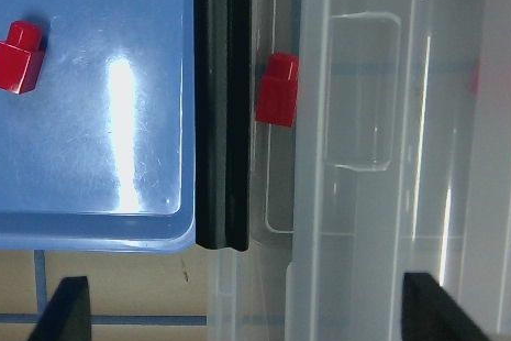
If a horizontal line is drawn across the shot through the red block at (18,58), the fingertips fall below it.
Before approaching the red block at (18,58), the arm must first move 6.5 inches left and 2.5 inches up.
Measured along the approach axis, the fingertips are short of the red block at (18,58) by 10.4 inches.
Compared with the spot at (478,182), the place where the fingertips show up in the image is lower.
